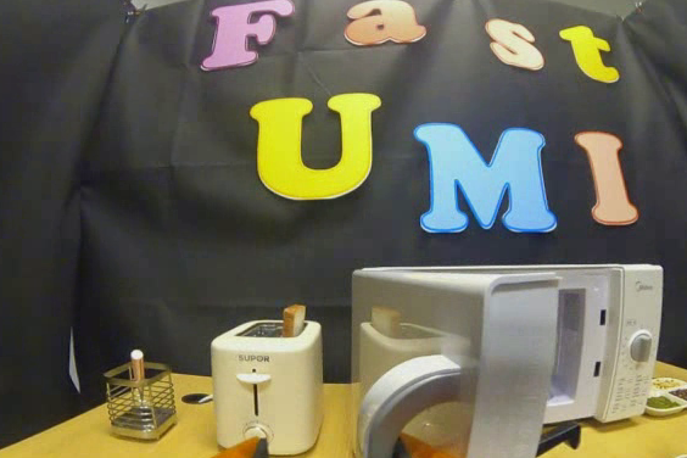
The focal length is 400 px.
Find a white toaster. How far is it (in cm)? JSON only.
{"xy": [268, 367], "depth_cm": 42.3}
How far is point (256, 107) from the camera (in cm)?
89.3
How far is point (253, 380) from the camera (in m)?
0.415
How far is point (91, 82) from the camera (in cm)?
81.2
